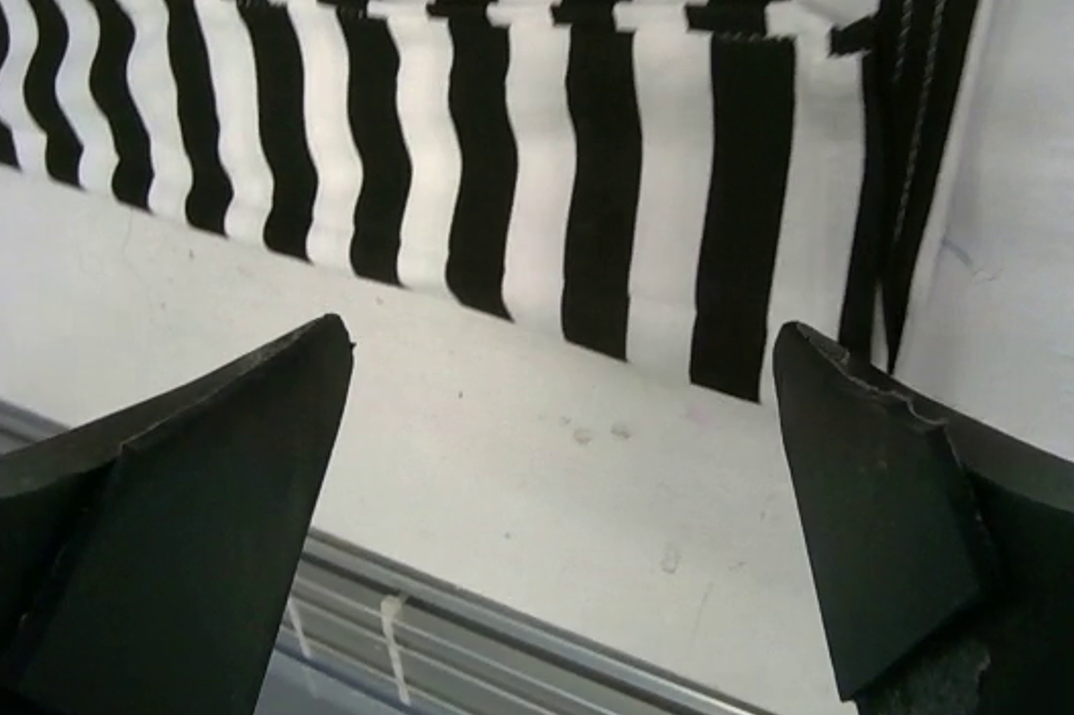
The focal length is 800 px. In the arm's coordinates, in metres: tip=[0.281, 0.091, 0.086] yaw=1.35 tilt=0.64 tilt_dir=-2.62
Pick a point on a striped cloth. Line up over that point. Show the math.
Striped cloth: at (445, 23)
Spot straight below the gripper: (698, 207)
Offset right in the image ≈ -0.075 m
Offset up in the image ≈ 0.043 m
Image right, in the arm's axes = (cos(yaw), sin(yaw)) = (cos(1.35), sin(1.35)) = (0.219, 0.976)
Image up, in the arm's axes = (-sin(yaw), cos(yaw)) = (-0.976, 0.219)
Move = offset right · image right + offset up · image up = -0.075 · (0.219, 0.976) + 0.043 · (-0.976, 0.219) = (-0.058, -0.064) m
New position = tip + move = (0.281, 0.091) + (-0.058, -0.064) = (0.223, 0.027) m
Length of the move = √((-0.058)² + (-0.064)²) = 0.086 m
Lined up to begin with (within 0.02 m)? 0.086 ≥ 0.02, so no
